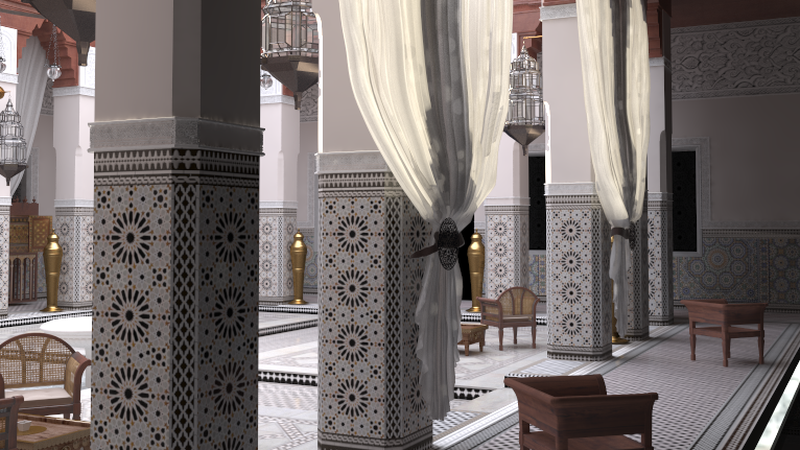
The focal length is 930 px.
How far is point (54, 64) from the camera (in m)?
5.220
